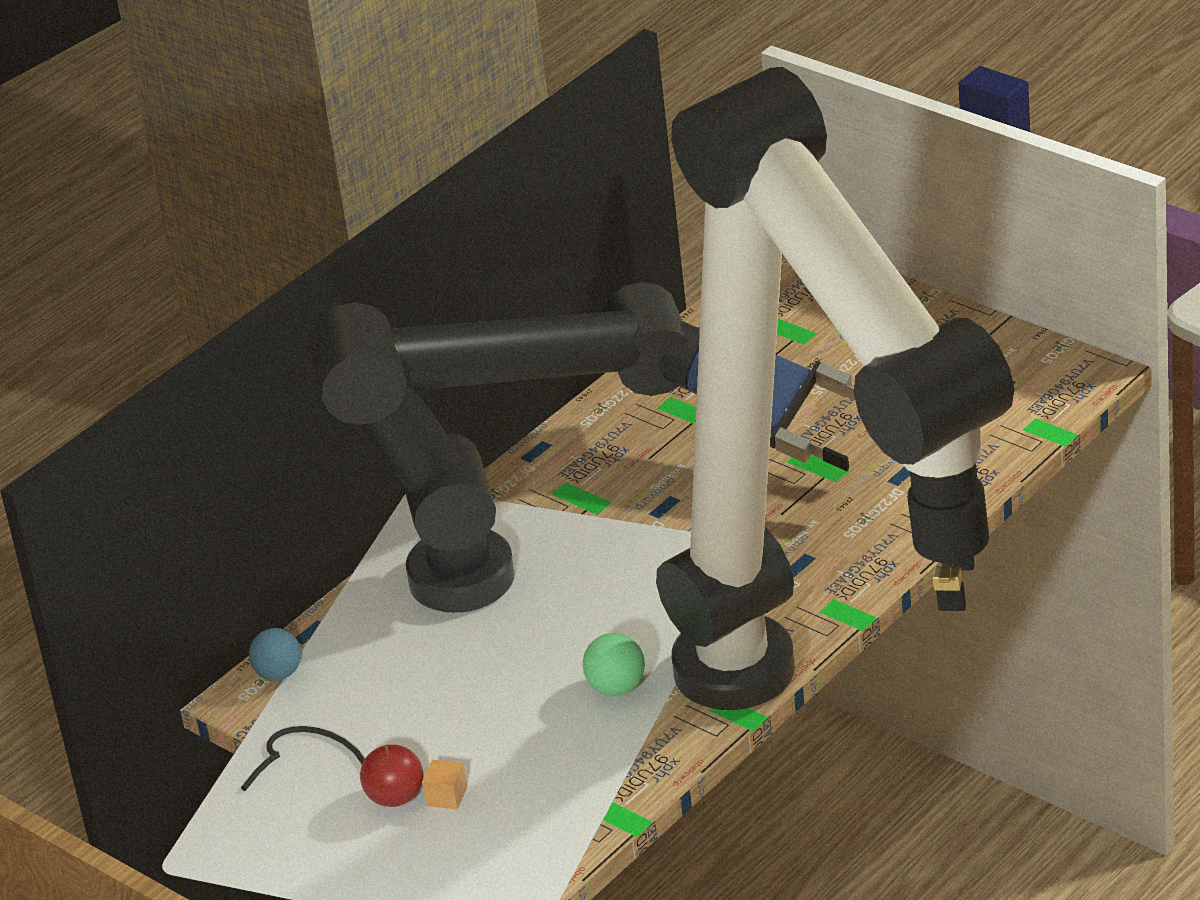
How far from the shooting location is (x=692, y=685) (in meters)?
3.98

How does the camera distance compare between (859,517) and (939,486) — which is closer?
(939,486)

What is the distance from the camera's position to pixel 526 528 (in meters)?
4.26

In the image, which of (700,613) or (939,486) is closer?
(939,486)

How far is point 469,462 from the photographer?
4102mm

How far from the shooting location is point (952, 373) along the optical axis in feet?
11.07

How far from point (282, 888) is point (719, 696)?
0.51 m

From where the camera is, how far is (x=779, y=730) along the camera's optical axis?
16.791 feet

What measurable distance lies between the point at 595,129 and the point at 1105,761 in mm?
1047

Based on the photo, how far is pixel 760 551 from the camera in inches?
153.35

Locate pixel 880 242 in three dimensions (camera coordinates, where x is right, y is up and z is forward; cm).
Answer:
(34.2, 25.3, 458.1)

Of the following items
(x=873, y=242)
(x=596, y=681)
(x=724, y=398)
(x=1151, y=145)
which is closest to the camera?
(x=873, y=242)

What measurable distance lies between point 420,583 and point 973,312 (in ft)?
2.63

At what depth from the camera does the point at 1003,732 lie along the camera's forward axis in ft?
16.19

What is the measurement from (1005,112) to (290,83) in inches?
49.85

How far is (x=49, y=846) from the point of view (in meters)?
3.68

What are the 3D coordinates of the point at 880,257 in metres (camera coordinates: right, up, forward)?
(0.256, 0.176, 3.436)
